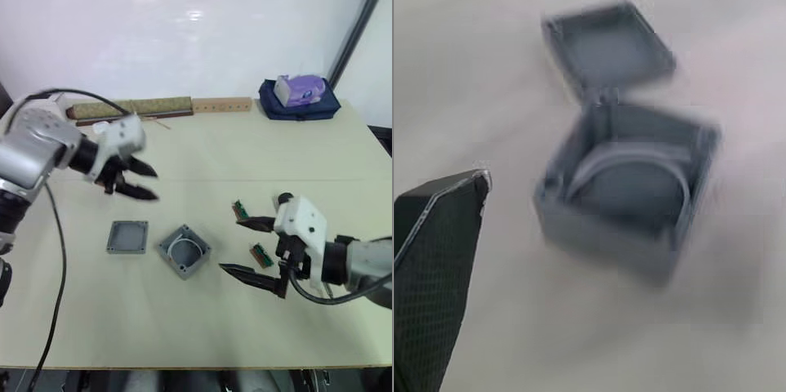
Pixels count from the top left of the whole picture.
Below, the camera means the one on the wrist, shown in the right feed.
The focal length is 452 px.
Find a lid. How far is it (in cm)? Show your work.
Position in the image: (608, 48)
Opposite edges: (557, 64), (654, 31)
Size in pixels = √((654 - 557)² + (64 - 31)²) = 102 px
Physical size ≈ 7.1 cm
Depth = focal length · physical size / size in pixels = 452 · 7.1 / 102 = 31.5 cm
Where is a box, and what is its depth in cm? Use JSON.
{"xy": [625, 185], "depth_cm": 19.6}
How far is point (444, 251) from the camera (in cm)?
7.8
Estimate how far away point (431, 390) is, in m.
0.072
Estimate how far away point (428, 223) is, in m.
0.072
